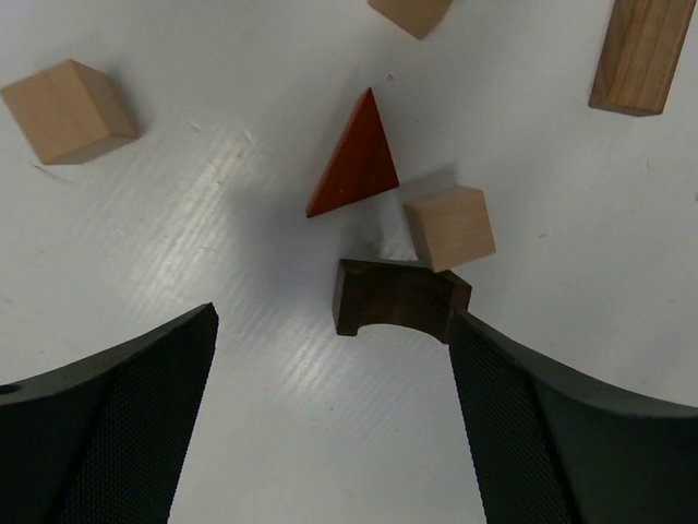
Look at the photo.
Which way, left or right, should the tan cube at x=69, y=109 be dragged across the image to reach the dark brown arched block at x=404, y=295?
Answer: right
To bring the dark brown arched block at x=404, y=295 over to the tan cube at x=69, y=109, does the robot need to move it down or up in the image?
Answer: up
